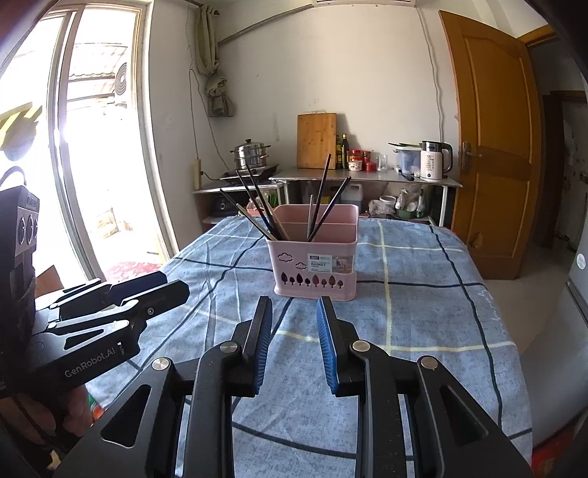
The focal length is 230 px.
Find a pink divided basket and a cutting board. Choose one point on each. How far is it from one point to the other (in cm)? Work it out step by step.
Pink divided basket: at (319, 267), depth: about 36.4 cm
Cutting board: at (317, 128), depth: about 153.8 cm
Offset across the image: about 94.0 cm
Depth offset = 153.8 - 36.4 = 117.4 cm
Total distance = sqrt(offset across the image^2 + depth offset^2) = sqrt(94.0^2 + 117.4^2) = 150.4 cm
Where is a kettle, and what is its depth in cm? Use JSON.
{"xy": [431, 150], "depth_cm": 102.4}
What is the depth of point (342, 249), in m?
0.34
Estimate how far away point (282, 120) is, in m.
1.63
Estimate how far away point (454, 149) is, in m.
1.28
